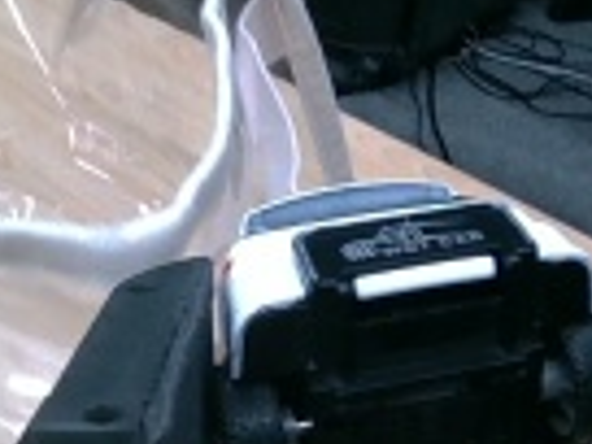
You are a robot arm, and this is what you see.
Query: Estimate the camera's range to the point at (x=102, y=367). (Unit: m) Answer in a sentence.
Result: The distance between the lens and the point at (x=102, y=367) is 0.079 metres.
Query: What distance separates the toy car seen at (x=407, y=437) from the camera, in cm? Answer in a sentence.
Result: Measured from the camera, the toy car seen at (x=407, y=437) is 9.0 centimetres away.
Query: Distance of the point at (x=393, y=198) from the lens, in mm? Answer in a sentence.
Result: From the viewpoint of this photo, the point at (x=393, y=198) is 114 millimetres away.
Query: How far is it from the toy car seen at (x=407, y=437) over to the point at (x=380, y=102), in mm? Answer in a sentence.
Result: As the crow flies, the toy car seen at (x=407, y=437) to the point at (x=380, y=102) is 1758 millimetres.
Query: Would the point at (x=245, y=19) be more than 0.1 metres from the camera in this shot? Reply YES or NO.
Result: YES
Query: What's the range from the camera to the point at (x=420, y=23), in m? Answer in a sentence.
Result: From where the picture was taken, the point at (x=420, y=23) is about 1.736 metres away.
